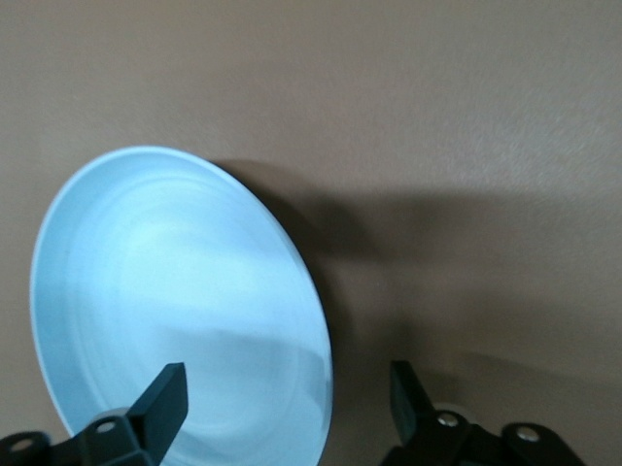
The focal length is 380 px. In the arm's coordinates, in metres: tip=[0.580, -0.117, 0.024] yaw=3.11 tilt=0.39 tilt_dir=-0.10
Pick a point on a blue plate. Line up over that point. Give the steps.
Blue plate: at (162, 264)
Where the gripper would land: (308, 351)
Error right in the image ≈ -0.093 m
Error up in the image ≈ 0.038 m
Image right, in the arm's axes = (cos(yaw), sin(yaw)) = (cos(3.11), sin(3.11)) = (-1.000, 0.032)
Image up, in the arm's axes = (-sin(yaw), cos(yaw)) = (-0.032, -1.000)
Move = error right * image right + error up * image up = -0.093 * (-1.000, 0.032) + 0.038 * (-0.032, -1.000) = (0.092, -0.041) m
New position = tip + move = (0.580, -0.117) + (0.092, -0.041) = (0.672, -0.158) m
Distance to move = sqrt(0.092^2 + (-0.041)^2) = 0.101 m
Lined up already (within 0.02 m)? 0.101 >= 0.02, so no
